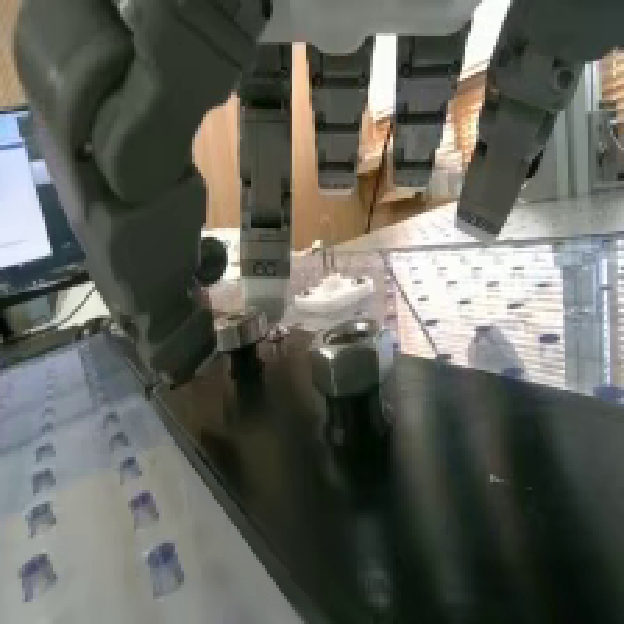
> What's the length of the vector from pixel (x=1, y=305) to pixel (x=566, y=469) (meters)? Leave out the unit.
1.03
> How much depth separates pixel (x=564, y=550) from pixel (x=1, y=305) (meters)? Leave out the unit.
0.75
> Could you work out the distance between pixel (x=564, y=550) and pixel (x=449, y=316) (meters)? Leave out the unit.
0.12
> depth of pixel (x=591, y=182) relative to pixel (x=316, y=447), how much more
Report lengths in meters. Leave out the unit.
0.28
